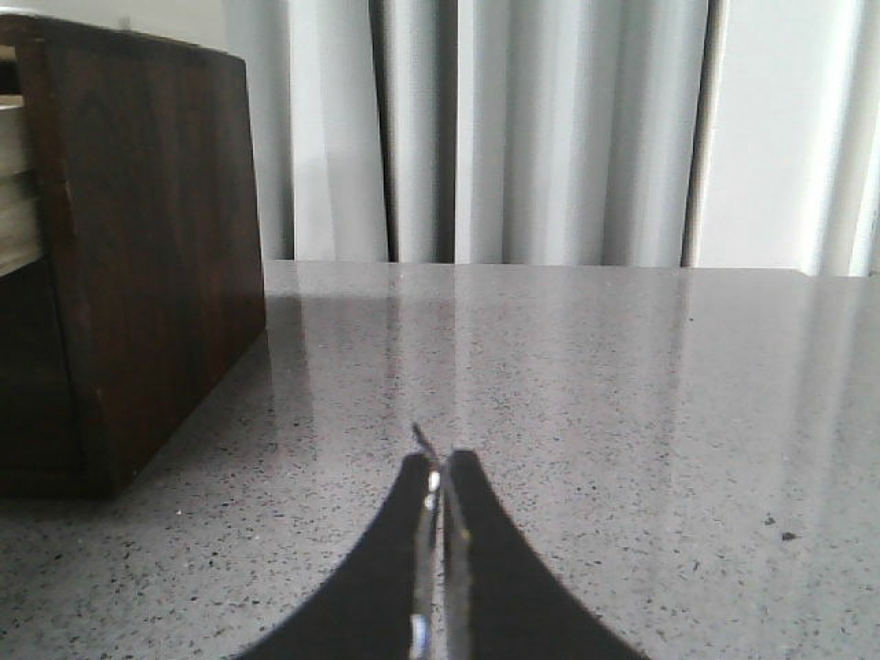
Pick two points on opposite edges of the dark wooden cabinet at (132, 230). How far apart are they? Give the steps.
Actual span: about 21.0 cm
Endpoints: (132, 33), (132, 477)
Span in pixels = 477 - 33 = 444 px
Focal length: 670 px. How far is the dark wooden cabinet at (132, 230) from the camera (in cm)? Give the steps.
Distance from the camera = focal length * actual span / span in pixels = 670 * 21.0 / 444 = 31.7 cm
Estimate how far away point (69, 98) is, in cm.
26.9
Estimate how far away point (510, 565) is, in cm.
7.9
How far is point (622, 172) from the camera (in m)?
0.74
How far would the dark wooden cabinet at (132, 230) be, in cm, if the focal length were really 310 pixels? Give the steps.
Distance from the camera = focal length * actual span / span in pixels = 310 * 21.0 / 444 = 14.7 cm
